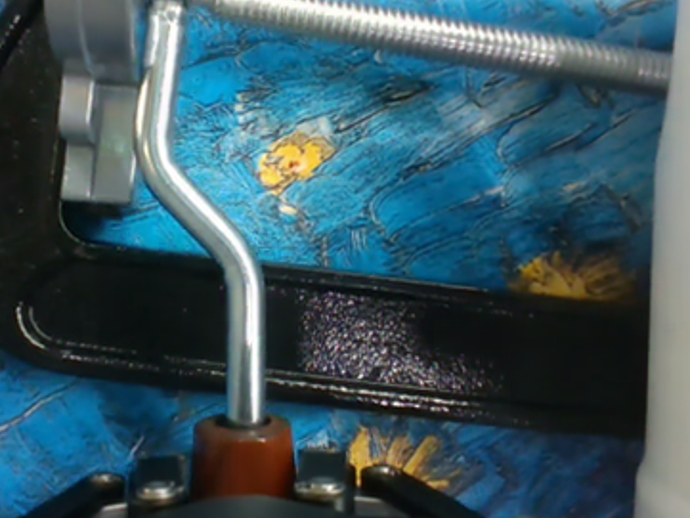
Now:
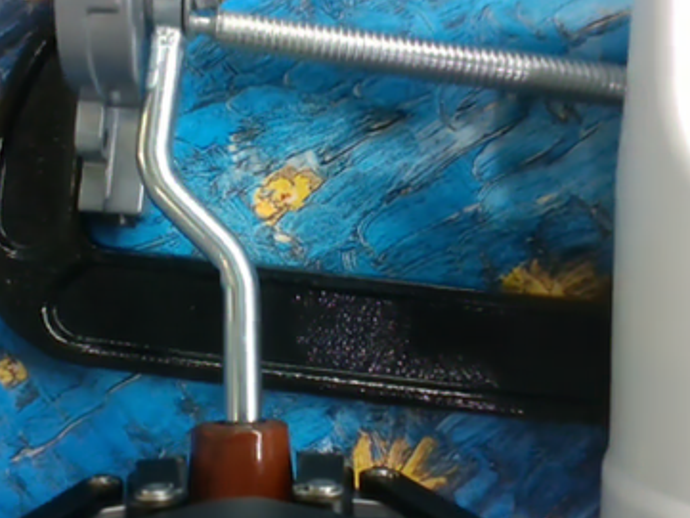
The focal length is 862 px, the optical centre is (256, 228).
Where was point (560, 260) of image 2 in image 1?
[584, 254]
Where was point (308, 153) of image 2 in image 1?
[321, 120]
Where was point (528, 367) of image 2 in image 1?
[545, 366]
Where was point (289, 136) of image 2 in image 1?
[302, 99]
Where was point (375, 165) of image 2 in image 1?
[393, 137]
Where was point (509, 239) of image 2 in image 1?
[531, 228]
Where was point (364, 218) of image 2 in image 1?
[377, 194]
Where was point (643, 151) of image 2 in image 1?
out of view
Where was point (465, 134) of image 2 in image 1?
[491, 112]
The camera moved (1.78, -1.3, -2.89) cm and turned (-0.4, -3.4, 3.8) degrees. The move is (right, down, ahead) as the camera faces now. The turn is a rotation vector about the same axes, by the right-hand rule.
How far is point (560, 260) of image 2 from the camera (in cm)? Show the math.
In image 1: (584, 254)
Lens distortion: small
Corrected for the turn = (584, 254) rotated by (0.4, 3.4, -3.8) degrees = (645, 224)
Disparity in x = 645 - 560 = 85 px
Pixels from centre = 645 - 256 = 389 px
Depth = (focal length * move right - pixels from centre * move ahead) / disparity = (862 * 1.78 - 389 * (-2.89)) / 85 = (1534.36 - (-1124.21)) / 85 = 2658.57 / 85 = 31.3 cm
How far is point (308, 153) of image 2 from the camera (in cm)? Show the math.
In image 1: (321, 120)
Lens distortion: small
Corrected for the turn = (321, 120) rotated by (0.4, 3.4, -3.8) degrees = (365, 107)
Disparity in x = 365 - 308 = 57 px
Pixels from centre = 365 - 256 = 109 px
Depth = (focal length * move right - pixels from centre * move ahead) / disparity = (862 * 1.78 - 109 * (-2.89)) / 57 = (1534.36 - (-315.01)) / 57 = 1849.37 / 57 = 32.4 cm
